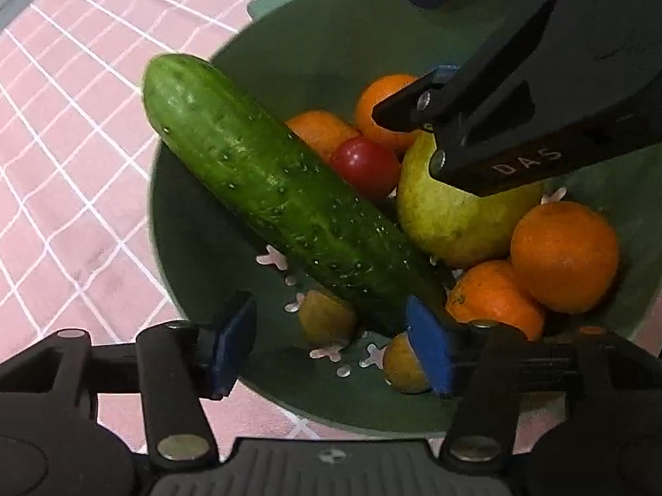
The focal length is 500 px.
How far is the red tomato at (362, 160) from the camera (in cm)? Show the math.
Actual size ≈ 2.8 cm
Endpoints: (342, 143), (394, 188)
Apparent size = √((394 - 342)² + (188 - 143)²) = 69 px
Distance = focal length × actual size / apparent size = 500 × 2.8 / 69 = 20.3 cm
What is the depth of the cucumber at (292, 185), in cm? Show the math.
Actual size ≈ 3.4 cm
Endpoints: (253, 230), (318, 158)
Apparent size = √((318 - 253)² + (230 - 158)²) = 97 px
Distance = focal length × actual size / apparent size = 500 × 3.4 / 97 = 17.5 cm
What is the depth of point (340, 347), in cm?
20.3
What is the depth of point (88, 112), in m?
0.318
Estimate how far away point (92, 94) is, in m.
0.327
